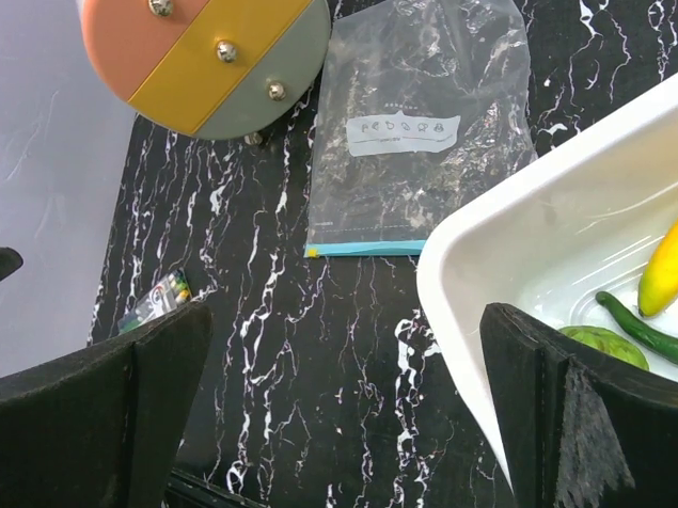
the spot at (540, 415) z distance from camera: 9.8 cm
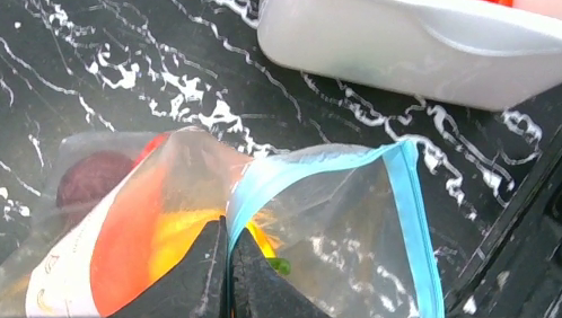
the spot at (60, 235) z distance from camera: 33.8 cm
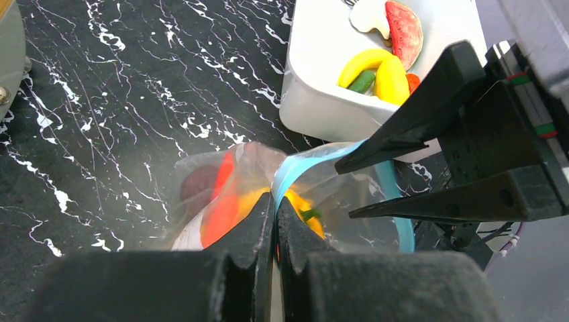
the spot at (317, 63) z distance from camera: 53.7 cm
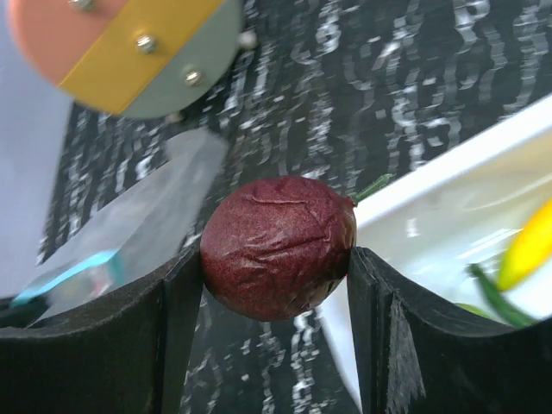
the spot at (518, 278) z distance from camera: 28.5 cm
